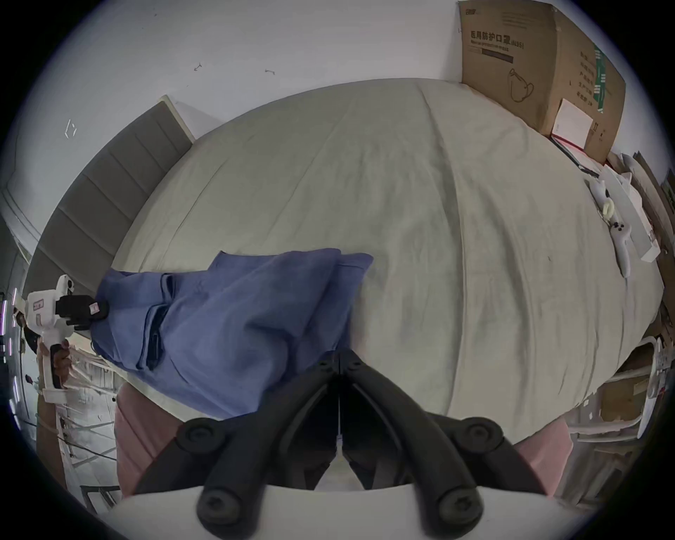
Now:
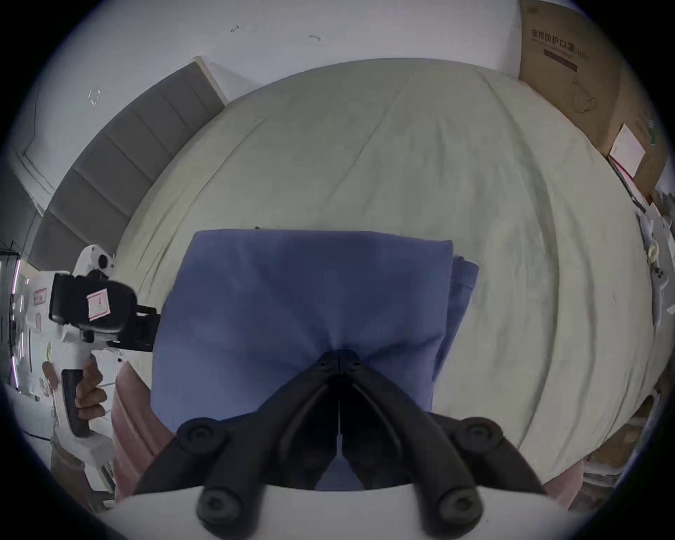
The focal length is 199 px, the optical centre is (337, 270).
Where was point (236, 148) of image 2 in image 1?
[204, 189]
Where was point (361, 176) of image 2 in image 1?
[296, 205]
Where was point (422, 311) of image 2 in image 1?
[334, 294]
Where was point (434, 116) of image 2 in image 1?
[361, 141]
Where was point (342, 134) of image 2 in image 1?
[285, 170]
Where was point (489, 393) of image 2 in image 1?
[402, 353]
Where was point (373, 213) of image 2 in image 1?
[302, 232]
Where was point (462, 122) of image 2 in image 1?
[384, 141]
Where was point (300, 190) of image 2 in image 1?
[253, 222]
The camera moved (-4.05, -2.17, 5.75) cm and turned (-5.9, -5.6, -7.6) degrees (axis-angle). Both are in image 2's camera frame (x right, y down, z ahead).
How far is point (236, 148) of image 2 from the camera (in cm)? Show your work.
In image 1: (204, 189)
Lens distortion: too large to triangulate
Depth ~ 30.6 cm
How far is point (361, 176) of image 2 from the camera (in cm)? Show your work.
In image 1: (296, 205)
Lens distortion: too large to triangulate
Depth ~ 18.5 cm
